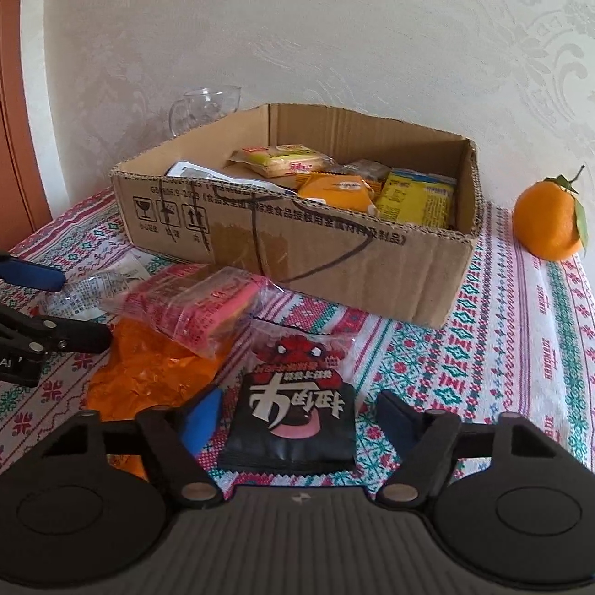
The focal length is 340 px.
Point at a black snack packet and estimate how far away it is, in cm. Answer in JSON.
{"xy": [292, 424], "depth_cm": 13.9}
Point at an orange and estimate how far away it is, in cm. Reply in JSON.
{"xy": [546, 226], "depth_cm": 26.2}
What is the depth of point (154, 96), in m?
0.480
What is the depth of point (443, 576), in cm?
3.6
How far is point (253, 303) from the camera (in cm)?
18.9
